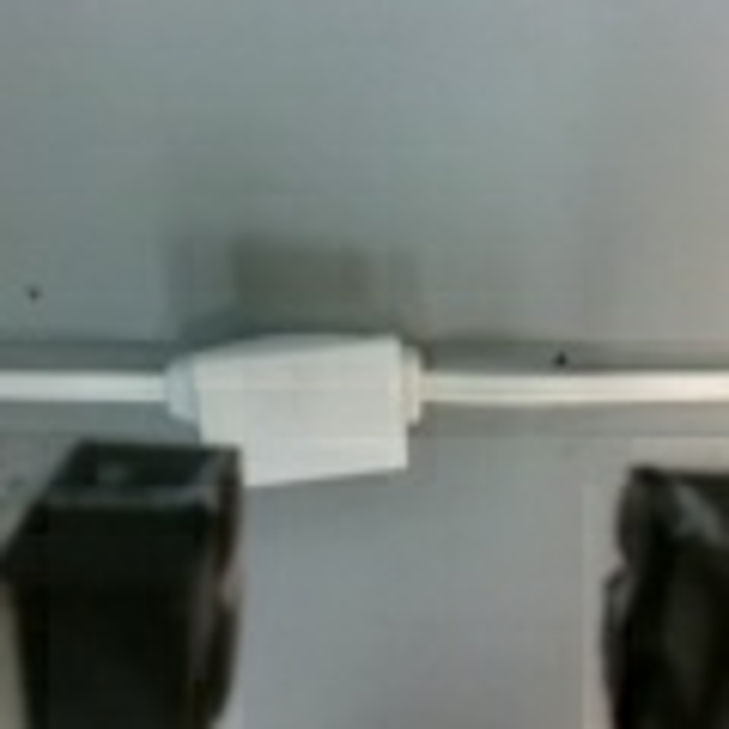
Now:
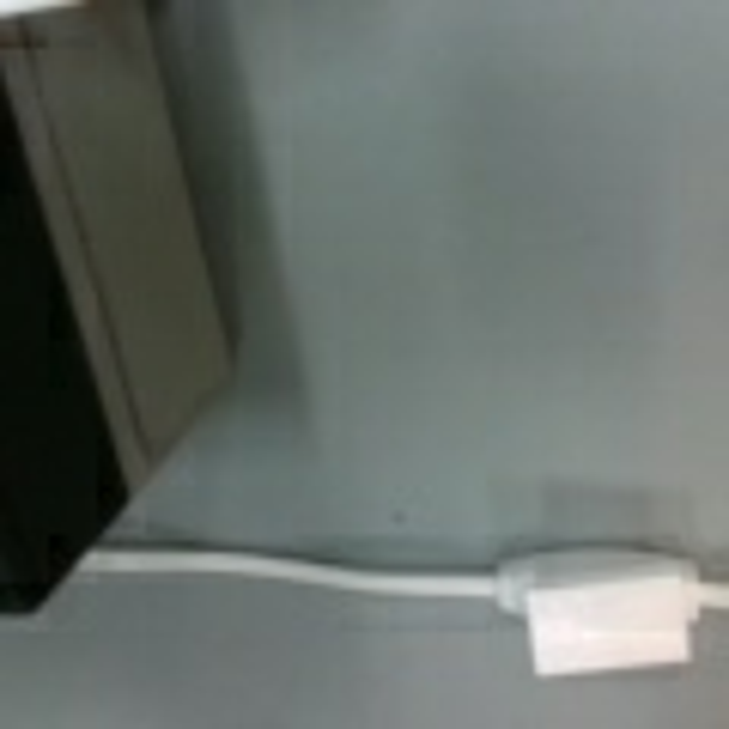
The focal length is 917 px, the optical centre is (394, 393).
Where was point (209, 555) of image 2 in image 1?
out of view
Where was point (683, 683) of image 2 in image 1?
[405, 522]
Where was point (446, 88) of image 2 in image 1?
out of view
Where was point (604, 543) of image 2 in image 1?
[309, 327]
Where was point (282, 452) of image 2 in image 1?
out of view
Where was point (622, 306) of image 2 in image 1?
out of view
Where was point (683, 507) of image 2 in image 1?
[406, 274]
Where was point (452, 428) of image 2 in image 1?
[105, 157]
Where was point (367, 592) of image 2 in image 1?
out of view
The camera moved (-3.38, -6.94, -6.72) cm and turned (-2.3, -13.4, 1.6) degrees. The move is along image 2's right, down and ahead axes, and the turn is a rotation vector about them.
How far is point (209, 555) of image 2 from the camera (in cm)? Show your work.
Match in image 1: out of view, so can't triangulate
Depth: about 30.8 cm
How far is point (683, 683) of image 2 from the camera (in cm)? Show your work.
Match in image 1: (405, 522)
Lens distortion: small
Without the rotation = (405, 522) rotated by (2.3, 13.4, -1.6) degrees = (627, 485)
Shift in y = 485 - 683 = -198 px
Pixels from centre = 485 - 393 = 92 px
Depth = (focal length * move down - pixels from centre * move ahead) / shift = (917 * (-6.94) - 92 * (-6.72)) / (-198) = (-6363.98 - (-618.24)) / (-198) = -5745.74 / (-198) = 29.0 cm
